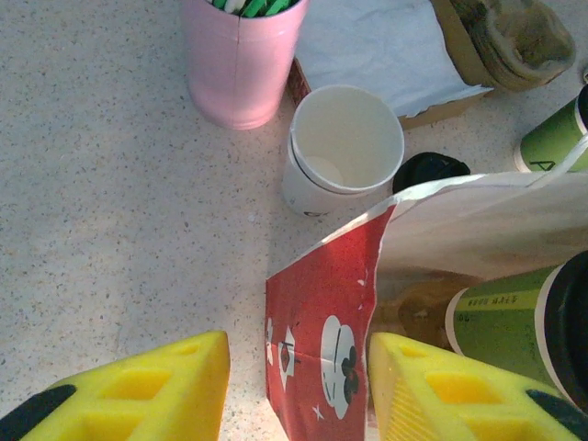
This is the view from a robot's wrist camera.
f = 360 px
Aligning the claw with the pink cup at (240, 57) in the gripper frame takes 48 millimetres to the left and 60 millimetres up.
The horizontal offset in the image from the tool tip to the white cup at (345, 140) is 41 millimetres to the right.
From the fingertips, the distance to the low black lid at (566, 308) comes to 147 millimetres.
The camera depth at the white cup at (345, 140) is 325 millimetres.
